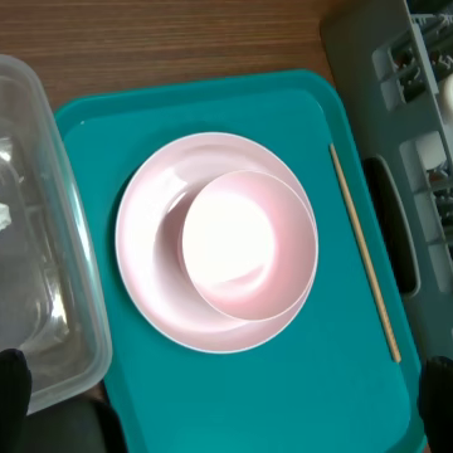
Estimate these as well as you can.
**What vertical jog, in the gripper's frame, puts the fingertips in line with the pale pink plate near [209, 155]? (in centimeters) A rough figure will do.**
down: 3

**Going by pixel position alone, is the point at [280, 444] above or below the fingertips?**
Below

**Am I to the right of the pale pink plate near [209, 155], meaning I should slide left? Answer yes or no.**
Yes

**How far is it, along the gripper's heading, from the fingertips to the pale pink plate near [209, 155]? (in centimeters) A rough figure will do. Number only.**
28

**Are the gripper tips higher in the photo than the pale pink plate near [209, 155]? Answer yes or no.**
No

